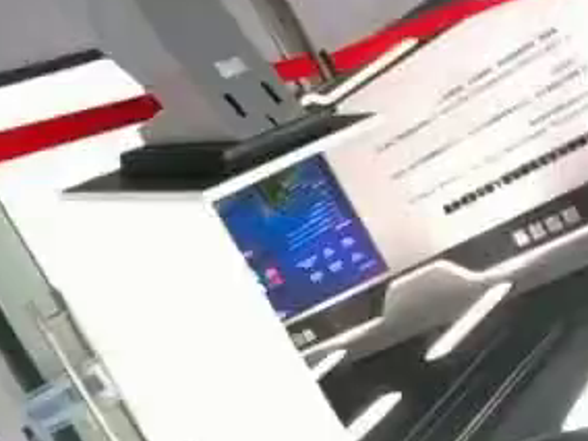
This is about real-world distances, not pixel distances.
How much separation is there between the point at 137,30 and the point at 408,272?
436.3cm

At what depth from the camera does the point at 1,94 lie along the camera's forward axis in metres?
3.569

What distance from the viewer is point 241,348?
12.047ft

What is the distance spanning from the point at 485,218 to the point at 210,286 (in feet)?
8.246

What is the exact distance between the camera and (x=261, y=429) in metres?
3.579

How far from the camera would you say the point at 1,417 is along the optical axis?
3.603 metres

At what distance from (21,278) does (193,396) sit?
78.9 centimetres

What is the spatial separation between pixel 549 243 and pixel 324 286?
1.454 meters

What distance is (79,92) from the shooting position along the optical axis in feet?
12.424

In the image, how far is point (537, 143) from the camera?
5.735m

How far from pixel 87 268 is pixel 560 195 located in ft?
10.846

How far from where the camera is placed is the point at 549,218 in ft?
18.282

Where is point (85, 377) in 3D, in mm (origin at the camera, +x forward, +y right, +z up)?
(3395, -784, -601)

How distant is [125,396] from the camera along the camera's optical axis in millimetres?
3291

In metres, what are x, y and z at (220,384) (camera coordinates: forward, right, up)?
(3.544, -0.288, -0.655)

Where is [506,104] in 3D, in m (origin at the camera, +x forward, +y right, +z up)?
(5.870, 1.392, 0.750)

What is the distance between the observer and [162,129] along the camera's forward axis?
1498 mm

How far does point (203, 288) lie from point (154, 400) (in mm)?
550
